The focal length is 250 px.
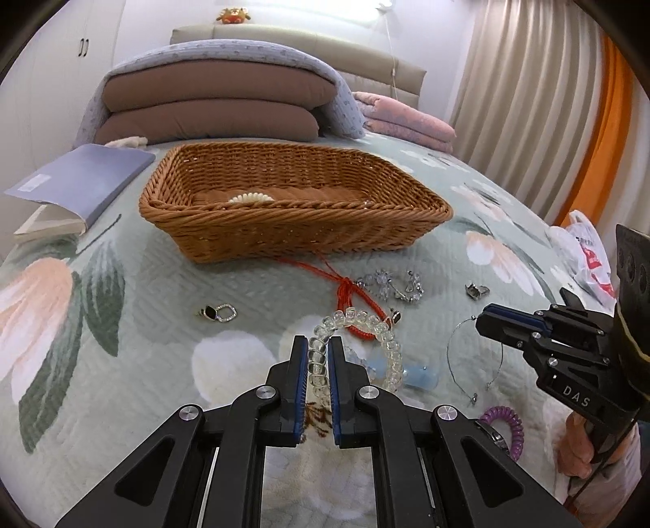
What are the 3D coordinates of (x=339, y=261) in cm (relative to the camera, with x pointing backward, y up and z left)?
(-22.9, 1.5, -1.8)

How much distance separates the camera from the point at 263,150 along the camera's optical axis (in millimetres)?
280

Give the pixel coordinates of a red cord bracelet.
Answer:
(360, 298)

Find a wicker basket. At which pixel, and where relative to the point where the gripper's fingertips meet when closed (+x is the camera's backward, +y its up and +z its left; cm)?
[228, 240], offset (-3.9, 6.2, 6.6)

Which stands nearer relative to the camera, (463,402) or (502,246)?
(463,402)

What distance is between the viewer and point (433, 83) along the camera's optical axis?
1560mm

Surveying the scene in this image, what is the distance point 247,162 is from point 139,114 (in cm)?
44.7

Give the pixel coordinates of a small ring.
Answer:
(217, 312)

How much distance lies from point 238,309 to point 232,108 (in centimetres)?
56.3

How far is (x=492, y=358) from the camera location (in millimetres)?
175

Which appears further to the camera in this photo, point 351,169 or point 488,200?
point 488,200

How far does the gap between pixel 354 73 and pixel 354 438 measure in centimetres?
195.7

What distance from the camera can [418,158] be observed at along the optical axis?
2.701 ft

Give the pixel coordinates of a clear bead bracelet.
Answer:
(391, 350)

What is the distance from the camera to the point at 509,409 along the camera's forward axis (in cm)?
13.1

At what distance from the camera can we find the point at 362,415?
7.3cm

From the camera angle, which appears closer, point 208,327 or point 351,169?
point 208,327

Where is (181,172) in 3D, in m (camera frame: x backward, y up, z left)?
(-0.230, 0.118, 0.154)

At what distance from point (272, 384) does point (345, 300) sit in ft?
0.38

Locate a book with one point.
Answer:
(81,182)

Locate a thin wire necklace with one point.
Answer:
[454, 358]

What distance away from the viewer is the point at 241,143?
265 millimetres

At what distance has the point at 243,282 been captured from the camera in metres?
0.19
